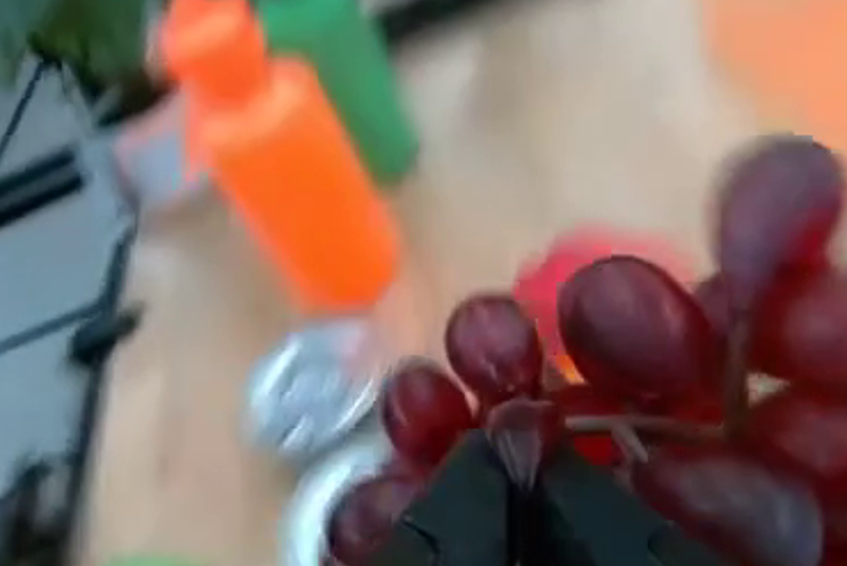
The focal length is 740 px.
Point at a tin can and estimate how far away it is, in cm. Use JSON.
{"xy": [319, 376], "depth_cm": 38.9}
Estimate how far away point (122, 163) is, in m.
0.589
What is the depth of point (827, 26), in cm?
49.2
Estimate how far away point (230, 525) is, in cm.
38.8
